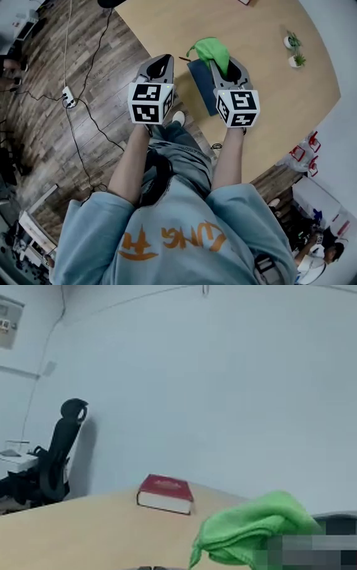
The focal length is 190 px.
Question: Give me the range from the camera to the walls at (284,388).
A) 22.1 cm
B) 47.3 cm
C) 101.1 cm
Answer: C

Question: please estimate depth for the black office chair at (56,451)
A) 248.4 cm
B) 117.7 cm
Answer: B

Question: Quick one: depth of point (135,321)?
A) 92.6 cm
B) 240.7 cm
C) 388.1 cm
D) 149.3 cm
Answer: D

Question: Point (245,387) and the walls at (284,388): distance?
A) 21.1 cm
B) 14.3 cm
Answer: A

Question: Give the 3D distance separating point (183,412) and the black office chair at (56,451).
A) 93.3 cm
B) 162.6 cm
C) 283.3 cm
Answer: A

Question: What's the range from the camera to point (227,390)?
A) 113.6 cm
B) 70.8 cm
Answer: A

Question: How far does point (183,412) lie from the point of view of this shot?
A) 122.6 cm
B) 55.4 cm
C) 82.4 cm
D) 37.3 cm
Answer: A

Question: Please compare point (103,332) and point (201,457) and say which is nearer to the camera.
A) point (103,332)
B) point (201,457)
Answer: B

